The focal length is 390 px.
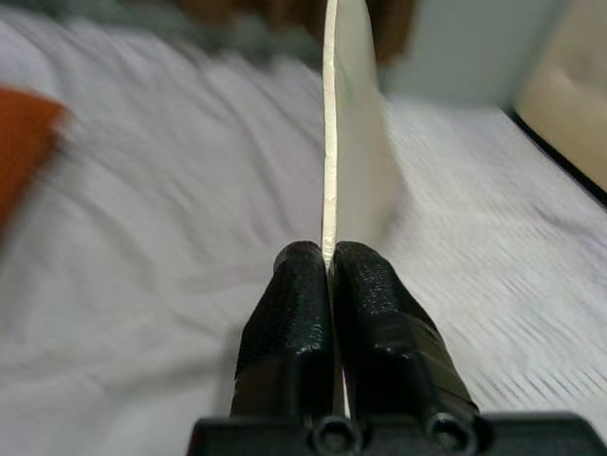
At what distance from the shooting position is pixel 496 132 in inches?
36.66

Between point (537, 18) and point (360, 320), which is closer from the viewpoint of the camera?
point (360, 320)

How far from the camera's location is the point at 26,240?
412mm

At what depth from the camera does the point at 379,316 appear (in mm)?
66

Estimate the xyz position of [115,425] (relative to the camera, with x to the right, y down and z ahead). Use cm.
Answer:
(-14.5, 15.5, 29.4)

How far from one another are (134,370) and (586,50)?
102.9cm

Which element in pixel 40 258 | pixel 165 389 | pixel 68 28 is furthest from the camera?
pixel 68 28

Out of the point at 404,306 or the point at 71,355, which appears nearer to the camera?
the point at 404,306

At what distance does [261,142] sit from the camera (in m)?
0.66

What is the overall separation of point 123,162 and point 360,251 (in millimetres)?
547

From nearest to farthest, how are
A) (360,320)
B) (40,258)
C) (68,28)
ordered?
(360,320) → (40,258) → (68,28)

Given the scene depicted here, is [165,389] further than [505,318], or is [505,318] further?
[505,318]

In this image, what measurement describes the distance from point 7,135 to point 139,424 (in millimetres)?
349

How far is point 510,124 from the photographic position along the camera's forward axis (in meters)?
0.98

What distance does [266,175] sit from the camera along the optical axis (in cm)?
58.4

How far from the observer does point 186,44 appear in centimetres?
91.6

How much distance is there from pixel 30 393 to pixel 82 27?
88.4cm

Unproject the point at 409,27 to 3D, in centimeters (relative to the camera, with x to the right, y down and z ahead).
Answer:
(23.1, -43.0, 83.5)

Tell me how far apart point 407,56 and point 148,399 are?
2.836 ft

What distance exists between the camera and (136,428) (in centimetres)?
29.4

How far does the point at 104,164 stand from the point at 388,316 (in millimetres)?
566

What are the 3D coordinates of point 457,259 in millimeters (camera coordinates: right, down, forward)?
(220, 51, 548)

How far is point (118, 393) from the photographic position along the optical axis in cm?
31.0
